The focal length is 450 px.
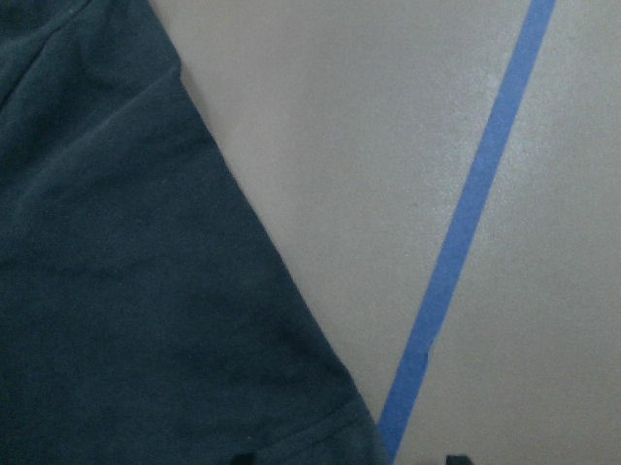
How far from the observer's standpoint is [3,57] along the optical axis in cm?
20.4

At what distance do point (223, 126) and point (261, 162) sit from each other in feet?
0.080

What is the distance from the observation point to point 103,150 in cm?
19.0

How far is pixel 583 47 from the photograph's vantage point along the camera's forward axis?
195 mm

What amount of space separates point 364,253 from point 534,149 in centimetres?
8.3

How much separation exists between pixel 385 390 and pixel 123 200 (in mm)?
131

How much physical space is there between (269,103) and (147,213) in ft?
0.233

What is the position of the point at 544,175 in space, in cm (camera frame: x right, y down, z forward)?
(9.5, -2.3, 18.3)

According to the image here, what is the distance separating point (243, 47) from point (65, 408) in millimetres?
168

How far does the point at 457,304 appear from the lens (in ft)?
0.568

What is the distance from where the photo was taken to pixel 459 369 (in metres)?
0.168

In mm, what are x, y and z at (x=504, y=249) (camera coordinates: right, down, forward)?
(76, 7, 177)

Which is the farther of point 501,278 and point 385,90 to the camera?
point 385,90

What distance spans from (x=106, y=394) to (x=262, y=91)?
0.140 meters

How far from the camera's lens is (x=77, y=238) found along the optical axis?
0.186 metres

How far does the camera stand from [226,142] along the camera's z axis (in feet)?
0.642

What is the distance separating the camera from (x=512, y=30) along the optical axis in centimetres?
19.9

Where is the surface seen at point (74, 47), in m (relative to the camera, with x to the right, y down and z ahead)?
(-0.106, -0.082, 0.199)

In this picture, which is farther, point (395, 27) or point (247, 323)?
point (395, 27)

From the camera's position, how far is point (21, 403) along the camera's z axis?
173 mm
